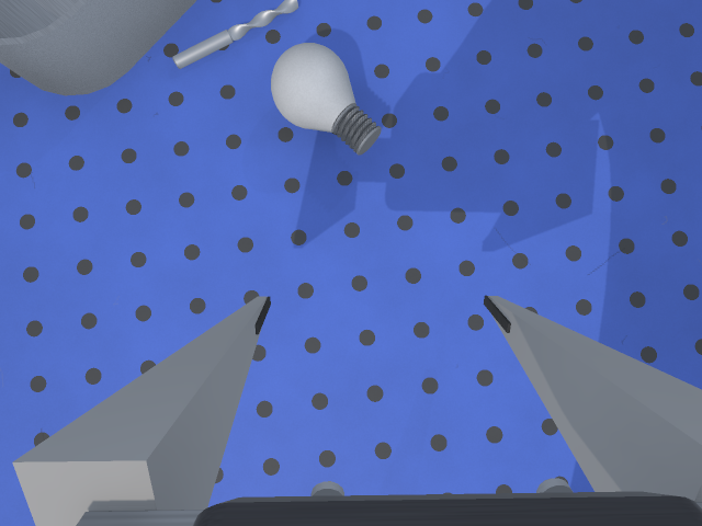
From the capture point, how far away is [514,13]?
0.20 meters

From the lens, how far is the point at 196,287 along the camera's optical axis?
0.632ft

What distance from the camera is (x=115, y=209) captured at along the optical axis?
0.20 metres

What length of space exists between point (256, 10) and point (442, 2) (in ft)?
0.33

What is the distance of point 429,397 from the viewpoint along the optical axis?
0.19 metres

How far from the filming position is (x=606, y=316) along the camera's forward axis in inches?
7.51

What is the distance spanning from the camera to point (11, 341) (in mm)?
191

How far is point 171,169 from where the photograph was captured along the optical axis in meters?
0.20

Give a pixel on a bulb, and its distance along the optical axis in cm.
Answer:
[320,95], 16.7 cm

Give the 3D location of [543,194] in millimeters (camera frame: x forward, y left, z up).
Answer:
(196, -99, 35)

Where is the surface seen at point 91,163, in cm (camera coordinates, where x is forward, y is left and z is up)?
(19.8, 13.5, 5.2)

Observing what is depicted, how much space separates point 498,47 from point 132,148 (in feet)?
0.66

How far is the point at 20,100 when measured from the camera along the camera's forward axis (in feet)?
0.66

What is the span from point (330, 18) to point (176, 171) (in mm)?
116

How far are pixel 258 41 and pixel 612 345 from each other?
0.24 m
